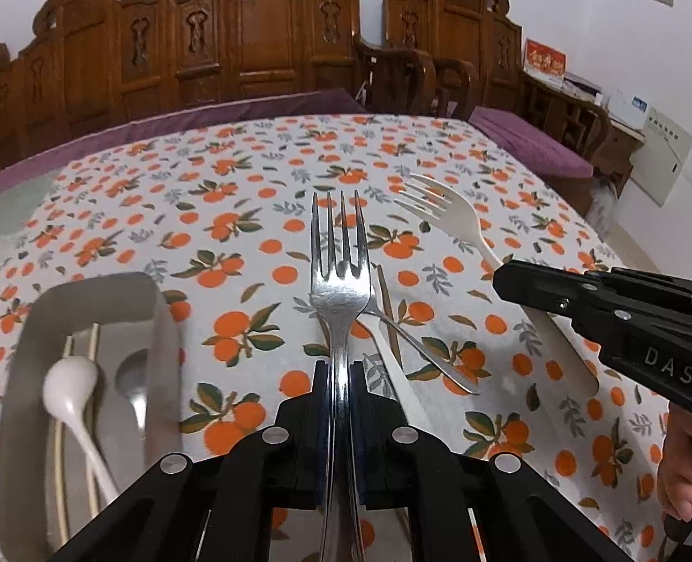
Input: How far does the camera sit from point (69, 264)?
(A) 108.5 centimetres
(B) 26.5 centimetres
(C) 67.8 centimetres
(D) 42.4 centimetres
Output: B
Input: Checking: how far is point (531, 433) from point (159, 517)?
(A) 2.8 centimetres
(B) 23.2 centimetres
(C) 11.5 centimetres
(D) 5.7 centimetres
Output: B
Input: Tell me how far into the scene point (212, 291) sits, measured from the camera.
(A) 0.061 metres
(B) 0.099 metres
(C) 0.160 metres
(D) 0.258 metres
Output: D
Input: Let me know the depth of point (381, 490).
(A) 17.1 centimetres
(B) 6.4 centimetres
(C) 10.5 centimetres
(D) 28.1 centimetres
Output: B
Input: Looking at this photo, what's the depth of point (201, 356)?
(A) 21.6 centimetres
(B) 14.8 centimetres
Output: A
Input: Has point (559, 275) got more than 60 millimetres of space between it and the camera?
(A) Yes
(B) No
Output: A
